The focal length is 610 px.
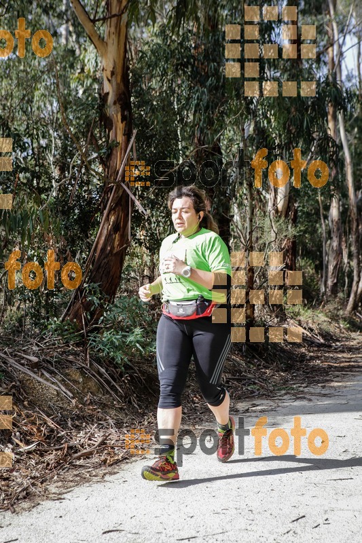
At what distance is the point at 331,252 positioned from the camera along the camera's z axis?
20422 mm

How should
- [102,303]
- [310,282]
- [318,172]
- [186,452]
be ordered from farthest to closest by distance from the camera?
1. [310,282]
2. [318,172]
3. [102,303]
4. [186,452]

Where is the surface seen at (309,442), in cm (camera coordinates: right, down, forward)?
(99, 132, 473)

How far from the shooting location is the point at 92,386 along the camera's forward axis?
18.3 ft

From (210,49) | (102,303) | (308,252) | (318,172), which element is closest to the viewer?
(102,303)

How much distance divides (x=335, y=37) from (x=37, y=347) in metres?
17.5

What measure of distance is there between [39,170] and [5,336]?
95.6 inches

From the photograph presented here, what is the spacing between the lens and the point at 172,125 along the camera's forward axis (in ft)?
27.4

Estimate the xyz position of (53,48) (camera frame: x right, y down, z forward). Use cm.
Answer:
(-234, -410, 1121)

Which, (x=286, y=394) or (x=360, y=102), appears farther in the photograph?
(x=360, y=102)

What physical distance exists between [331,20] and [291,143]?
36.7ft

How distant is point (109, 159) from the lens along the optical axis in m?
6.89

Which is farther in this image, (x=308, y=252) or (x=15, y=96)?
(x=308, y=252)

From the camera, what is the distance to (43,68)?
10.9 metres

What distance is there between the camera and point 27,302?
6.91 m

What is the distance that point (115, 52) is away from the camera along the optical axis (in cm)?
700

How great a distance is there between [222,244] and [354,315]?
15.1 meters

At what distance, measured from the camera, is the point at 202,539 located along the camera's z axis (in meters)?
3.00

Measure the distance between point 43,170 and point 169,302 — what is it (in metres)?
4.17

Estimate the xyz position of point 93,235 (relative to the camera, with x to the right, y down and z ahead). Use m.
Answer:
(-1.05, -0.44, 7.33)

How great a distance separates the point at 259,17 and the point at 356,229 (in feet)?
37.8

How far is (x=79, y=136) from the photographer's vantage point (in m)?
8.04

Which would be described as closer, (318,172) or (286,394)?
(286,394)
